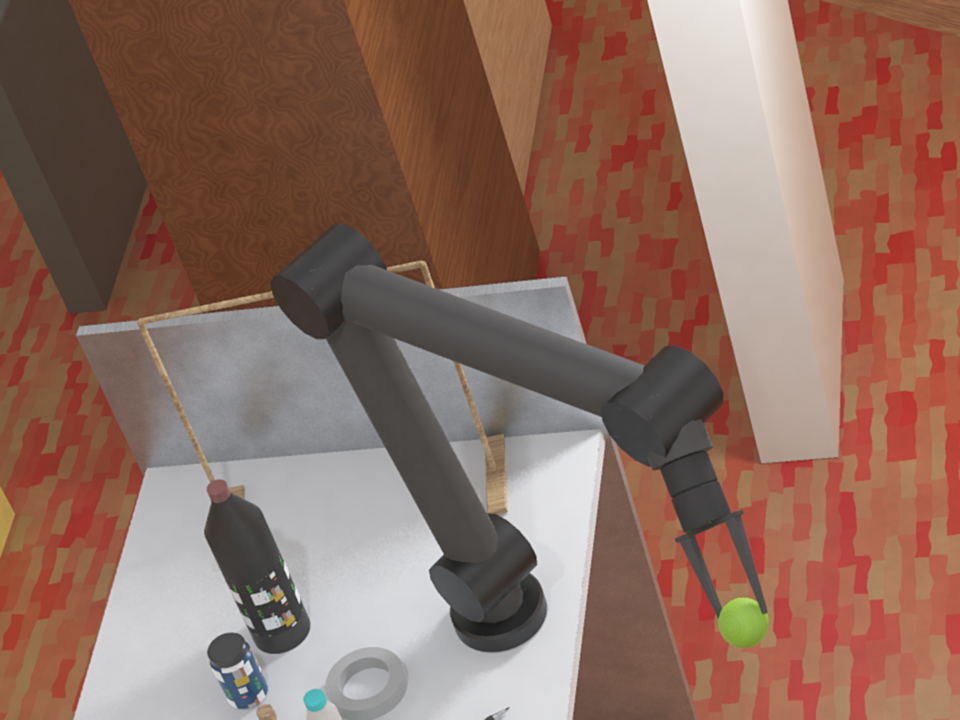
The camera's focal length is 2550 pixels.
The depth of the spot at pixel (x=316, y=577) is 3.81m.
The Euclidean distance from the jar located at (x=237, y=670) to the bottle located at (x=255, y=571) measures 0.14m.
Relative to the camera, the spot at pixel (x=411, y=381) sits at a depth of 3.41m.
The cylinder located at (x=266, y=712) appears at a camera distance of 3.61m.
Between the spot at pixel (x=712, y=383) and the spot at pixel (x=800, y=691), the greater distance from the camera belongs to the spot at pixel (x=800, y=691).
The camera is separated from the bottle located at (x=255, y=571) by 3.60m.
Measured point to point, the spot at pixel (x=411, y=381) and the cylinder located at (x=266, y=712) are 0.55m apart.
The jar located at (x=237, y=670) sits 3.59m from the camera.
